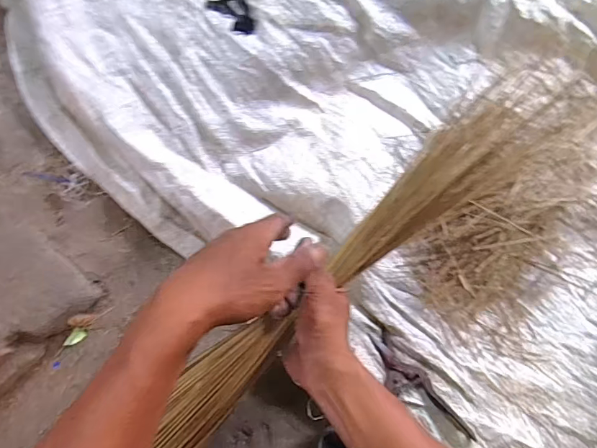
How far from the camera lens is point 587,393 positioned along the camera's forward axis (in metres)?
0.498

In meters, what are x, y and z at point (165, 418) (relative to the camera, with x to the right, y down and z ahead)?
(-0.130, 0.191, 0.400)

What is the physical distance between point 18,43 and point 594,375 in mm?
853

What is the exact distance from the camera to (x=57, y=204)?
21.35 inches

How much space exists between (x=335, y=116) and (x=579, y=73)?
0.337m

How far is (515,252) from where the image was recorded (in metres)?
0.525

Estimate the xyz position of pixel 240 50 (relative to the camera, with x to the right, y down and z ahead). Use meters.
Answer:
(-0.077, -0.230, 0.548)

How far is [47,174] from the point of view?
54.3 centimetres

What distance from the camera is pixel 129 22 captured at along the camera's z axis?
0.564 metres

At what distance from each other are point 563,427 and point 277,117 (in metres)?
0.524

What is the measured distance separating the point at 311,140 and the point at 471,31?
0.270m

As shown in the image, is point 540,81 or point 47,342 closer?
point 47,342

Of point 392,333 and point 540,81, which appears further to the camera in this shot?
point 540,81

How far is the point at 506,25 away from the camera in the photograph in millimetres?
578

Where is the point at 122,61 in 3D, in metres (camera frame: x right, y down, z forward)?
(-0.238, -0.219, 0.553)

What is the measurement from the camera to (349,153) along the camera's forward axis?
558 mm

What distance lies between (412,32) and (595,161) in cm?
30.1

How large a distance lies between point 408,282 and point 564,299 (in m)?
0.196

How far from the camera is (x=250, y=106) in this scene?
1.878 ft

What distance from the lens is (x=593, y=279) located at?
53.9cm
